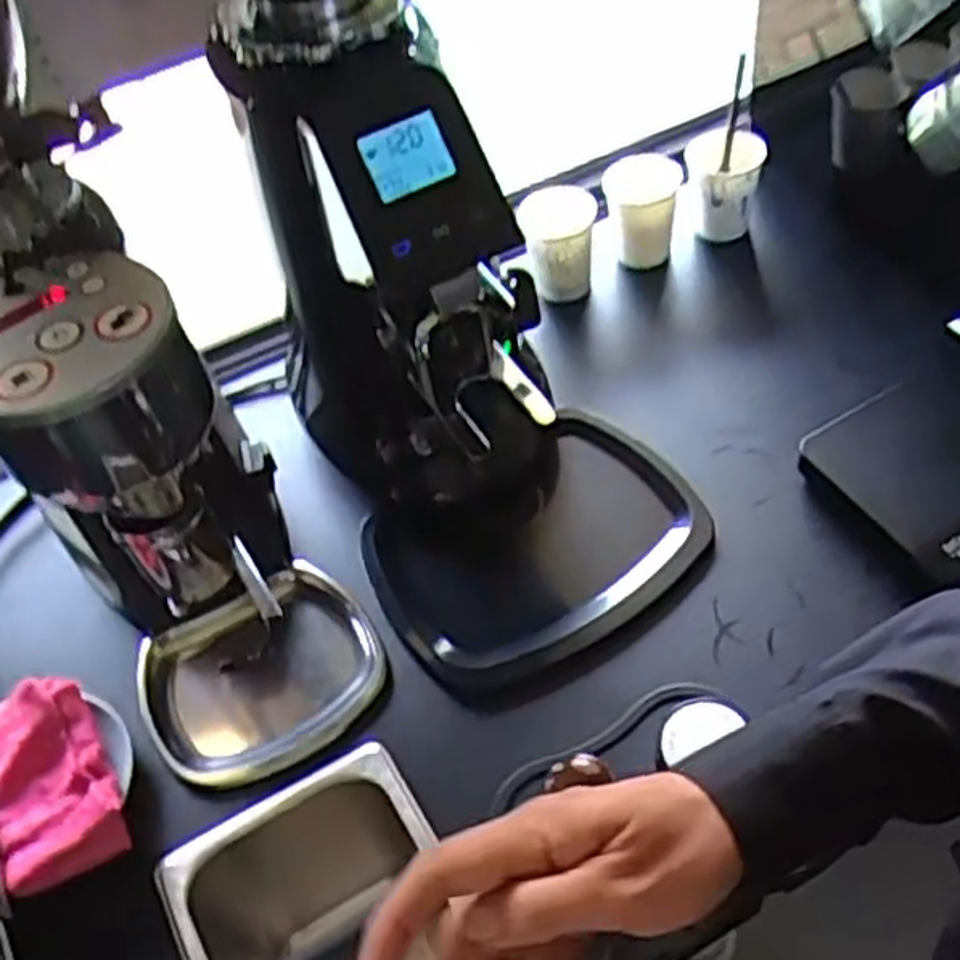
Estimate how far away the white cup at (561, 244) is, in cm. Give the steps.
Edge pixels: (558, 184), (558, 305)
Real span ~ 10.9 cm
Span in the image = 305 - 184 = 121 px
Focal length ~ 1010 px
Distance = focal length * real span / span in the image = 1010 * 10.9 / 121 = 91.0 cm
